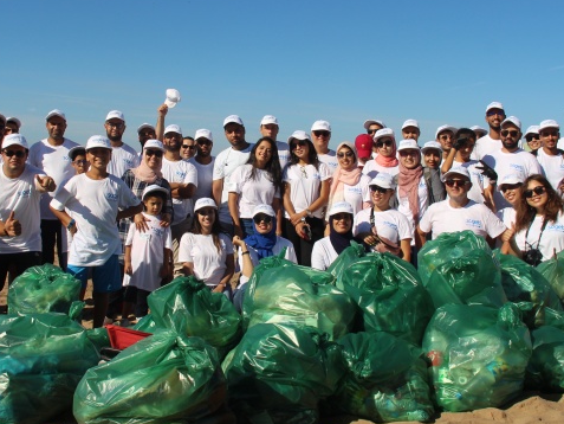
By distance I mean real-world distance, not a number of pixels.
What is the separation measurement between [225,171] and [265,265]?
215 centimetres

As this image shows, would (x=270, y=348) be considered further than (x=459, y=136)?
No

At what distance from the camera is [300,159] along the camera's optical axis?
21.0ft

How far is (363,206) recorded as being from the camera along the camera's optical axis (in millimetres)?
5956

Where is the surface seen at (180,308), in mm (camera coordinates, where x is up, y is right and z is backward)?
(-529, -559, -3767)

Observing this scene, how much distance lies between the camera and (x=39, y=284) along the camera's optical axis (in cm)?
445

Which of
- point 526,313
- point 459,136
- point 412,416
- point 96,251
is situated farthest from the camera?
point 459,136

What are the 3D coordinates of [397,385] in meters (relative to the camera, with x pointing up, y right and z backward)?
(-0.89, 0.59, -3.59)

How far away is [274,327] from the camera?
11.5ft

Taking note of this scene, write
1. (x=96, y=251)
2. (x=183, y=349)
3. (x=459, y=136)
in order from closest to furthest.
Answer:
(x=183, y=349), (x=96, y=251), (x=459, y=136)

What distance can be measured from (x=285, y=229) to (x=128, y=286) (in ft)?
5.17

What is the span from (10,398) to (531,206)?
4108 millimetres

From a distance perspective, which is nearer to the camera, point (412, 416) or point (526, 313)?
point (412, 416)

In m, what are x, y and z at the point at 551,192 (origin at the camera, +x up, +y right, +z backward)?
(0.15, 2.09, -5.47)

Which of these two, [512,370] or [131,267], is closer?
[512,370]

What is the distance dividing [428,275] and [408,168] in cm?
188

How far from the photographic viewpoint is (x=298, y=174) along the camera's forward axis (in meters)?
6.29

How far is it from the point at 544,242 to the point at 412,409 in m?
2.47

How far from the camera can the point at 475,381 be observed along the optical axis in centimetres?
369

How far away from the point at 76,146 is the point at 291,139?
81.6 inches

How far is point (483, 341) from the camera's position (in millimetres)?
3706

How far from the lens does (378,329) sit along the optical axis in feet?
12.9

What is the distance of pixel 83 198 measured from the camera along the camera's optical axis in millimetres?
5316
